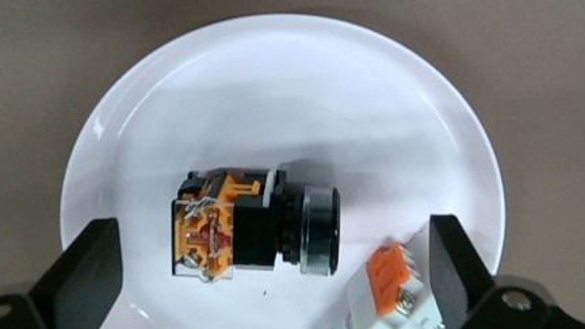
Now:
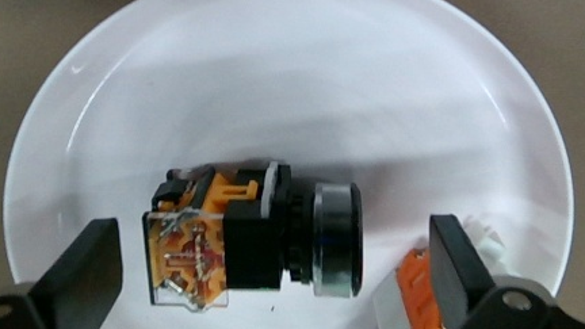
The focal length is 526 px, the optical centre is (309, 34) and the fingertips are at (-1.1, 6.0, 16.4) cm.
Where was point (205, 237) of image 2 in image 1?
[218, 221]
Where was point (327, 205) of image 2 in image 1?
[313, 203]
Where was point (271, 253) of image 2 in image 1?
[269, 236]
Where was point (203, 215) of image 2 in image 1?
[218, 203]
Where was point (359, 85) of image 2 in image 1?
[343, 110]
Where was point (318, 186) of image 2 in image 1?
[307, 188]
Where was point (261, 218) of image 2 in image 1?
[263, 207]
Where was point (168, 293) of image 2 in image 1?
[185, 266]
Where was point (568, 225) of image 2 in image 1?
[500, 229]
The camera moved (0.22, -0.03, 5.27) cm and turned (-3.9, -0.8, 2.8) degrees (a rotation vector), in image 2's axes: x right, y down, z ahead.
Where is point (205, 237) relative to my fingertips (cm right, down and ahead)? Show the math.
Same point in image 1: (218, 221)
Lens distortion: small
Without the rotation = (218, 221) rotated by (3.9, 0.8, -2.8) degrees = (236, 185)
Disparity in y = 185 - 237 = -52 px
Pixels from centre = 185 - 34 = 151 px
Depth = (focal length * move down - pixels from centre * move ahead) / disparity = (526 * (-0.03) - 151 * 5.27) / (-52) = (-15.78 - 795.77) / (-52) = -811.55 / (-52) = 15.6 cm
Right of the camera = (x - centre x) * depth / focal length = (205 - 309) * 15.6 / 526 = -3.1 cm
Down from the camera = (y - centre y) * depth / focal length = (237 - 34) * 15.6 / 526 = 6.0 cm
Offset = (right, down, depth) - fingertips = (-3.1, 6.0, 15.6) - (-1.1, 6.0, 16.4) = (-2.0, 0.0, -0.8) cm
Would the fingertips close on that exact spot? maybe
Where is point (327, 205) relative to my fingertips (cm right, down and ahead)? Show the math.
Same point in image 1: (313, 203)
Lens distortion: small
Without the rotation = (313, 203) rotated by (3.9, 0.8, -2.8) degrees = (327, 164)
Disparity in y = 164 - 205 = -41 px
Pixels from centre = 164 - 34 = 130 px
Depth = (focal length * move down - pixels from centre * move ahead) / disparity = (526 * (-0.03) - 130 * 5.27) / (-41) = (-15.78 - 685.1) / (-41) = -700.88 / (-41) = 17.1 cm
Right of the camera = (x - centre x) * depth / focal length = (327 - 309) * 17.1 / 526 = 0.6 cm
Down from the camera = (y - centre y) * depth / focal length = (205 - 34) * 17.1 / 526 = 5.6 cm
Offset = (right, down, depth) - fingertips = (0.6, 5.6, 17.1) - (-1.1, 6.0, 16.4) = (1.7, -0.4, 0.7) cm
Would the fingertips close on that exact spot? maybe
